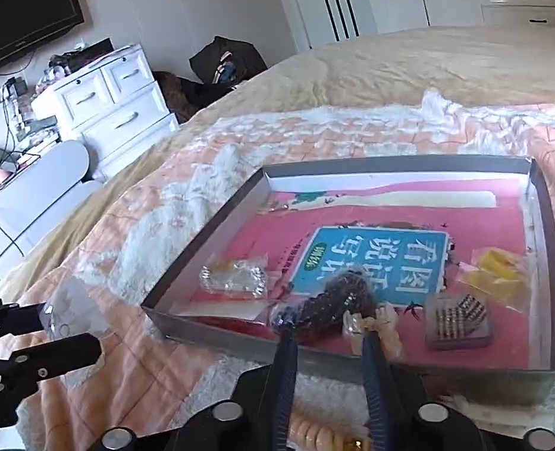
What's the camera depth reading for the point at (298, 189) in cm? Roughly is fine. Don't use digits.
forty-three centimetres

What's the depth of the point at (344, 216) in this frame in cm? Roughly is fine. Don't use digits.
thirty-five centimetres

Which of the point at (533, 50) and the point at (178, 335) is at the front, depth-wise?
the point at (178, 335)

From the camera, how far is the point at (519, 61) in cm? Roughly is fine. Don't use digits.
sixty-nine centimetres

Is the point at (536, 59) located more distant from the camera compared to the point at (482, 19)? True or false?
false

If you measured straight from the point at (536, 59) to the point at (519, 61) with a ruler, what would you get in cm? Roughly is fine. Don't use digits.
six centimetres

